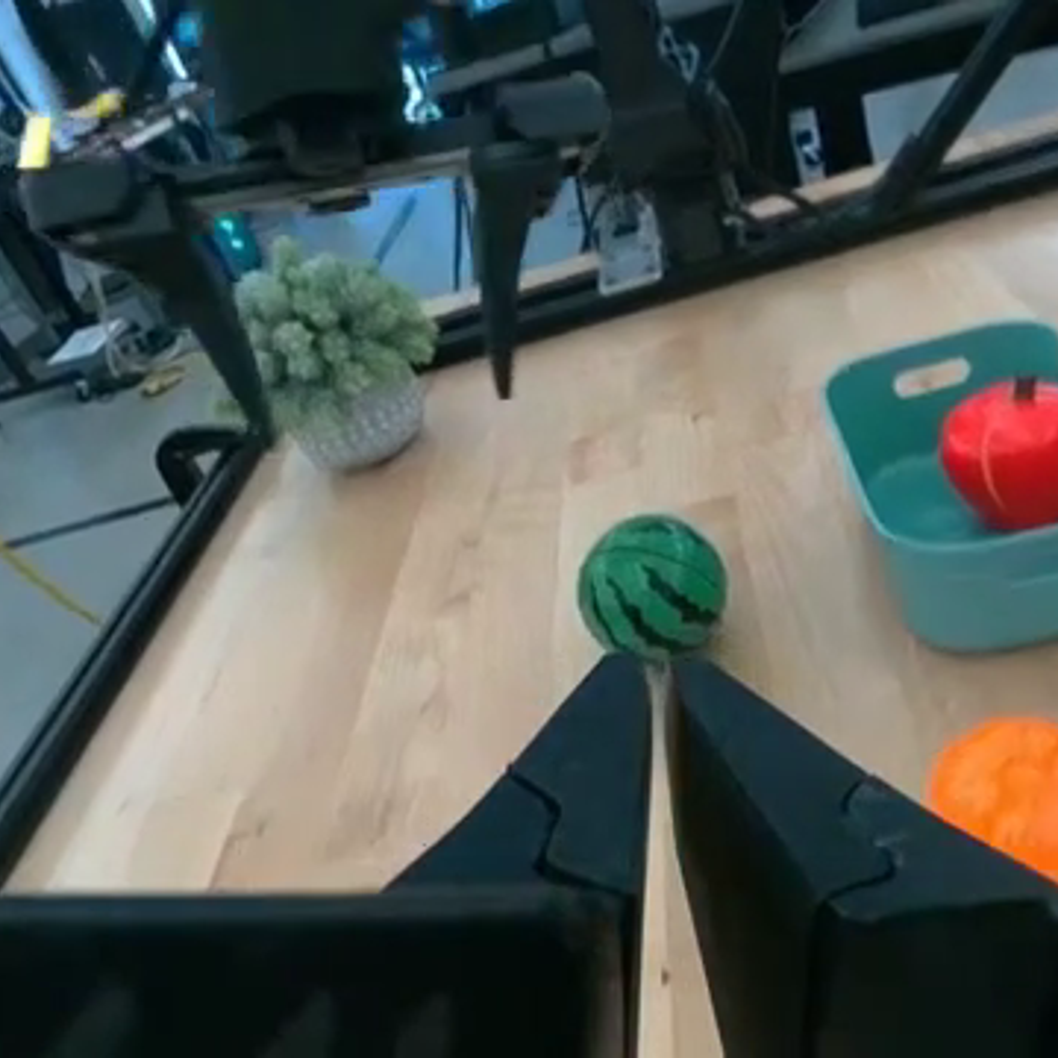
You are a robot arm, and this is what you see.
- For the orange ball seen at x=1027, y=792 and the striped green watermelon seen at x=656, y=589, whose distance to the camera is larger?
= striped green watermelon
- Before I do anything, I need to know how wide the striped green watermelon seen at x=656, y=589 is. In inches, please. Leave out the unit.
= 2.2
